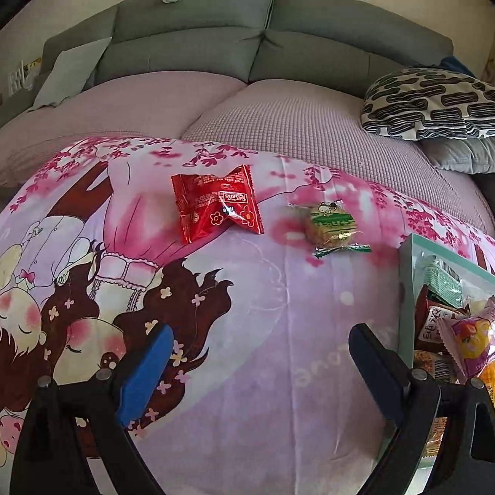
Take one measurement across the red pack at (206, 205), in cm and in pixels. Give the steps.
Real span ≈ 7.5 cm
Edge pixels: (178, 210), (255, 198)
Span in the image = √((255 - 178)² + (210 - 198)²) = 78 px
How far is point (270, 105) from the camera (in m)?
0.41
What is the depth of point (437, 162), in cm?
35.2
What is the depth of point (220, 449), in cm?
12.3
